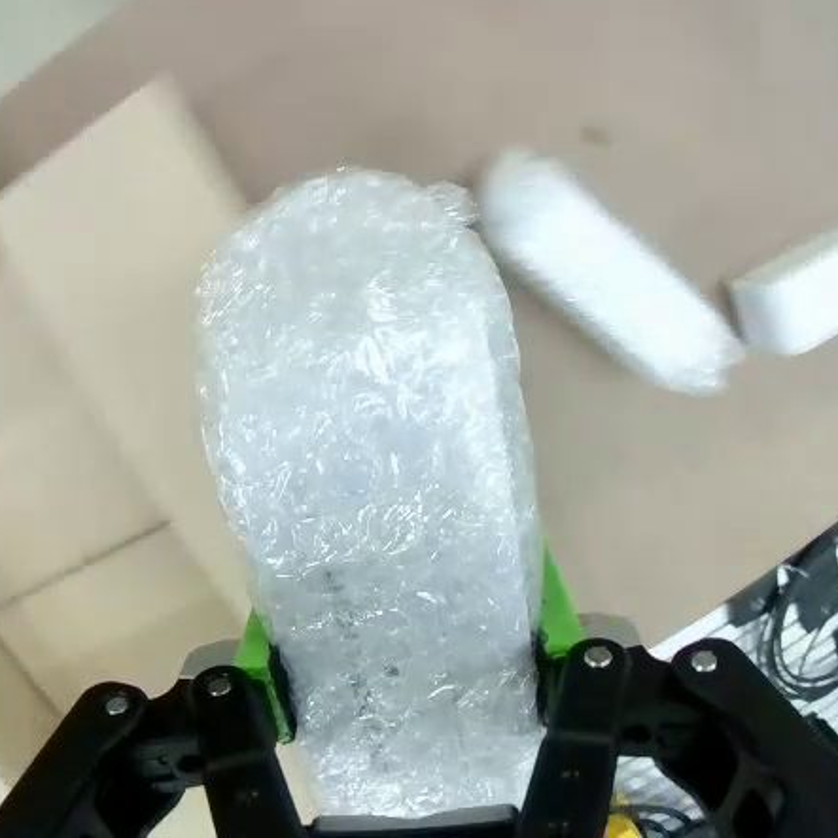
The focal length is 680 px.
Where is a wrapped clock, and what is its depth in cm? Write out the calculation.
Location: (367, 500)
Opposite edges: (227, 514), (532, 472)
Size in the image = √((532 - 227)² + (514 - 472)²) = 308 px
Physical size ≈ 5.3 cm
Distance = focal length × physical size / size in the image = 680 × 5.3 / 308 = 11.7 cm
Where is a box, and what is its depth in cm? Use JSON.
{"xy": [25, 441], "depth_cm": 44.8}
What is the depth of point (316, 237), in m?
0.11
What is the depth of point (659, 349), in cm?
35.8
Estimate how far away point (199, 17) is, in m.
0.39
